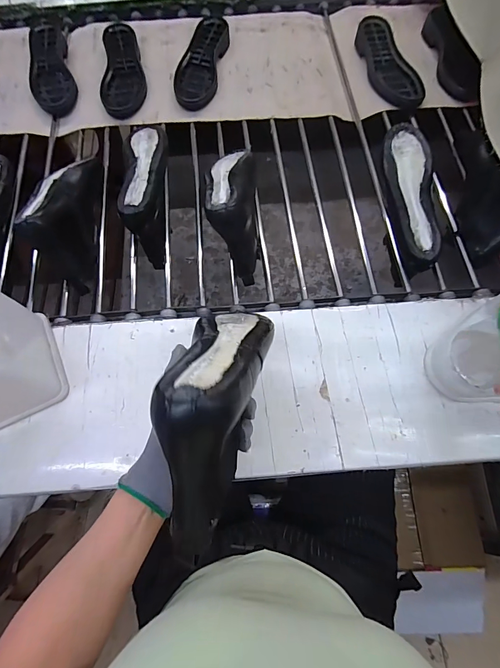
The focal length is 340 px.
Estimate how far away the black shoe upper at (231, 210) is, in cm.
58.3
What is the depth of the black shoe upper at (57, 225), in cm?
58.3
